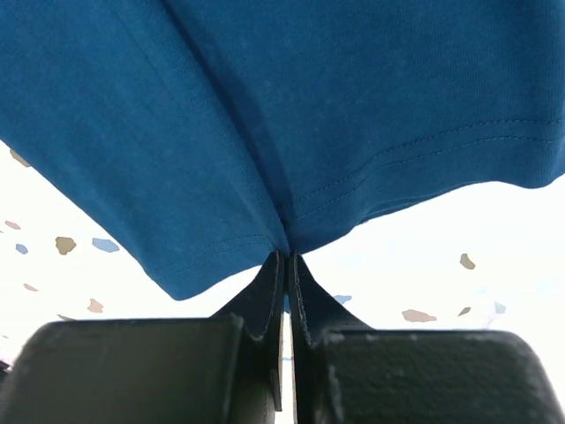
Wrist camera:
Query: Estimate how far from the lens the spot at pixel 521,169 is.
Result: 0.125 m.
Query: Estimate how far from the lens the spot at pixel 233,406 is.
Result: 0.038 m.
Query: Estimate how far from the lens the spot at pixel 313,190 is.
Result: 0.138 m.
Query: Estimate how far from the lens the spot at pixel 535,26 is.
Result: 0.100 m.
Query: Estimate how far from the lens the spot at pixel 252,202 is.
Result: 0.140 m.
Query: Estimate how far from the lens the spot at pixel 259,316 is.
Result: 0.079 m.
